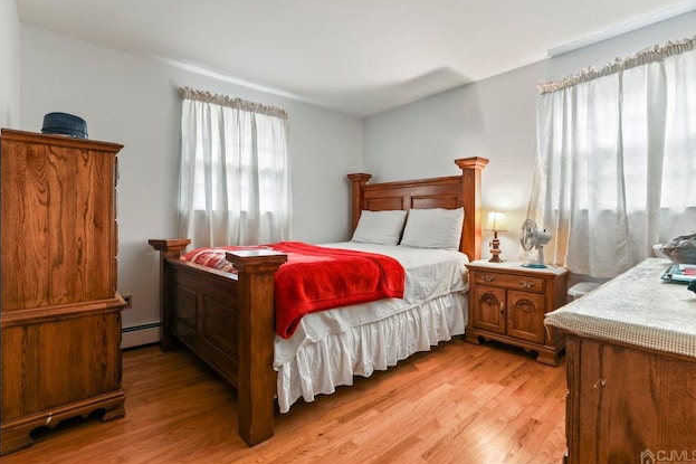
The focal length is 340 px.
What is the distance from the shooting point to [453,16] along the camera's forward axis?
2329 millimetres

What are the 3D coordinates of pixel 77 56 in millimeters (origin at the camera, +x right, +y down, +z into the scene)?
(-2128, -1380, 2643)

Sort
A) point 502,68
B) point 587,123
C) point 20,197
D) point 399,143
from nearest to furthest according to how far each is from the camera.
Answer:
point 20,197, point 587,123, point 502,68, point 399,143

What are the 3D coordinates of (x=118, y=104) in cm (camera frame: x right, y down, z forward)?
(-192, -106, 281)

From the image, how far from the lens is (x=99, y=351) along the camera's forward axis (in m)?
1.78

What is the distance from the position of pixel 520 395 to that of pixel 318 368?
125 centimetres

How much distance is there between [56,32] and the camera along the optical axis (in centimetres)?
256

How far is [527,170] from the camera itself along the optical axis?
3047 mm

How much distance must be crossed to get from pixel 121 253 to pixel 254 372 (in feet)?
6.51

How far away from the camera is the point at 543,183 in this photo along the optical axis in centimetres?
289

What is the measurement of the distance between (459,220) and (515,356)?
1.26 m

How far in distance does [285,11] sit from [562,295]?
296 centimetres

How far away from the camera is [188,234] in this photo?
3.07 m

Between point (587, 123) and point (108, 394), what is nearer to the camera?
point (108, 394)

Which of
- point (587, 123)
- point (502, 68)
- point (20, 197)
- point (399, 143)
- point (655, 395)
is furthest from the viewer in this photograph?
point (399, 143)

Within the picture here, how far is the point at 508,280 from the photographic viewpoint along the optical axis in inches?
106

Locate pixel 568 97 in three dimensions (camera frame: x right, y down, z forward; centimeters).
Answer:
(179, -109, 275)

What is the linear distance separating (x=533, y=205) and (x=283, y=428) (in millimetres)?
2640

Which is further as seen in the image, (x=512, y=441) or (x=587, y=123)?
(x=587, y=123)

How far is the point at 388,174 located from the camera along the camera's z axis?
170 inches

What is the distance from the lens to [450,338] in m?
2.91

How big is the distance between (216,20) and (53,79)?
136 cm

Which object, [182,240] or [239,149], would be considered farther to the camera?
[239,149]
